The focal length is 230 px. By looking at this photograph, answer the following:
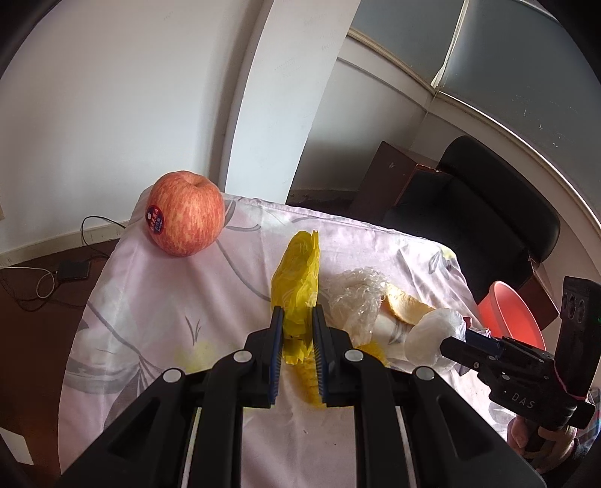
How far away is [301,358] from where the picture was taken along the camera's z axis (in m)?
0.120

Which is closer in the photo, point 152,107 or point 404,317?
point 404,317

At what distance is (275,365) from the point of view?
0.261 ft

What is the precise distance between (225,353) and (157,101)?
2.469 feet

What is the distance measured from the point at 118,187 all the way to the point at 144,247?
2.283 feet

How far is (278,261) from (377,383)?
0.196 meters

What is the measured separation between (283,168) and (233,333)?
2.461 ft

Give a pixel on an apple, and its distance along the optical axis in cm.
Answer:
[184, 217], 17.7 cm

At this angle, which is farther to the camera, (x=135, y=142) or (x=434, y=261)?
(x=135, y=142)

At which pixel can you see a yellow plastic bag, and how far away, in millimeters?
(299,274), 139 millimeters

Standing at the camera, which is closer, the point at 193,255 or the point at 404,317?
the point at 193,255

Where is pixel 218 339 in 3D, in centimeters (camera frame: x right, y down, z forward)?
(-6.4, 6.7, 16.8)

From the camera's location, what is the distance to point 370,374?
6.7 cm

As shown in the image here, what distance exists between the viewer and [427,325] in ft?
0.582

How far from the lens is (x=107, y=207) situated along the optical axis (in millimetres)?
639

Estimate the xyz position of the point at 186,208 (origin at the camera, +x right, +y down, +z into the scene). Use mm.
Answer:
(-94, -39, 176)

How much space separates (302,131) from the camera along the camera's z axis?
730 millimetres

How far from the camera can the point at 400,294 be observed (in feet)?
0.845

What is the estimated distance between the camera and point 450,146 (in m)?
0.965
